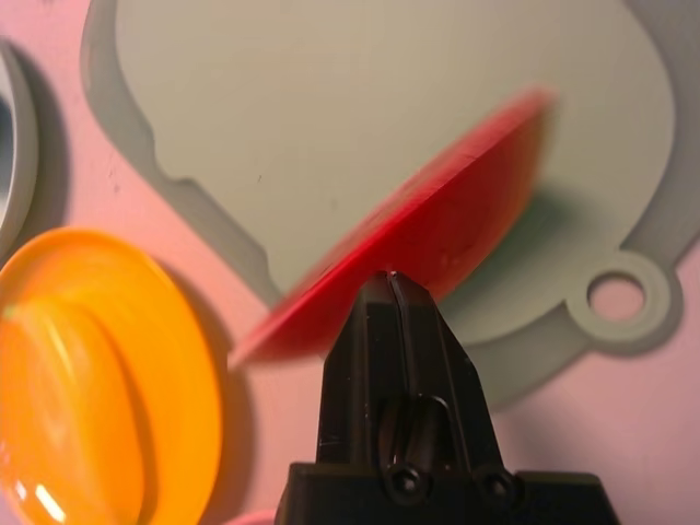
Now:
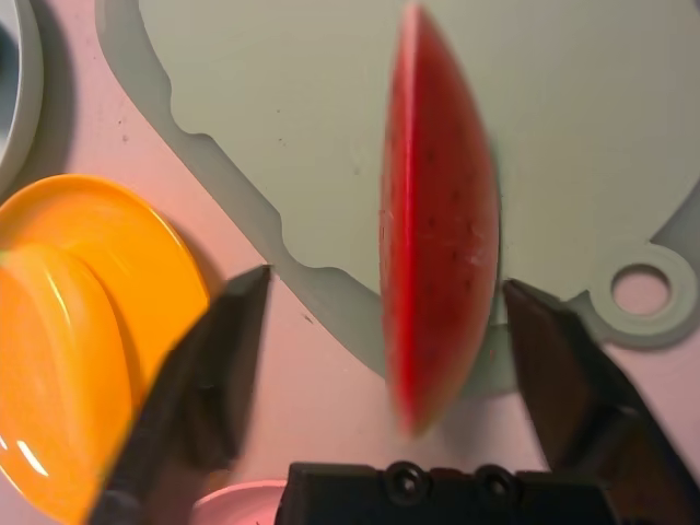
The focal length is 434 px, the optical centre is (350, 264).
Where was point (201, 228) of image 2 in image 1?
[193, 268]
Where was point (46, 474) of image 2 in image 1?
[63, 520]
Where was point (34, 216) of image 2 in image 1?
[37, 270]
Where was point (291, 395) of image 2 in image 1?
[292, 424]
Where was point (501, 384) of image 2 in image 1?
[492, 399]
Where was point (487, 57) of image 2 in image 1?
[446, 83]
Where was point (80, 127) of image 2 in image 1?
[74, 181]
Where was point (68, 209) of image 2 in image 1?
[67, 261]
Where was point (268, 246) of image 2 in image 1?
[258, 283]
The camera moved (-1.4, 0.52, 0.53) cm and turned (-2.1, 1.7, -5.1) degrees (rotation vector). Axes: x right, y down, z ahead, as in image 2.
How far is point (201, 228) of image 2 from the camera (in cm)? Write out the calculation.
In image 1: (193, 268)
Lens distortion: small
Corrected for the turn = (193, 268) rotated by (2.1, -1.7, 5.1) degrees = (179, 237)
Parallax in x = 179 − 201 = -22 px
Pixels from centre = 179 − 350 = -171 px
Depth = (focal length × move right − pixels from centre × move ahead) ÷ parallax = (434 × (-1.4) − (-171) × 0.53) ÷ (-22) = (-607.6 − (-90.63)) ÷ (-22) = -516.97 ÷ (-22) = 23.5 cm
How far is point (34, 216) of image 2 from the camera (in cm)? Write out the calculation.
In image 1: (37, 270)
Lens distortion: small
Corrected for the turn = (37, 270) rotated by (2.1, -1.7, 5.1) degrees = (18, 225)
Parallax in x = 18 − 34 = -16 px
Pixels from centre = 18 − 350 = -332 px
Depth = (focal length × move right − pixels from centre × move ahead) ÷ parallax = (434 × (-1.4) − (-332) × 0.53) ÷ (-16) = (-607.6 − (-175.96)) ÷ (-16) = -431.64 ÷ (-16) = 27.0 cm
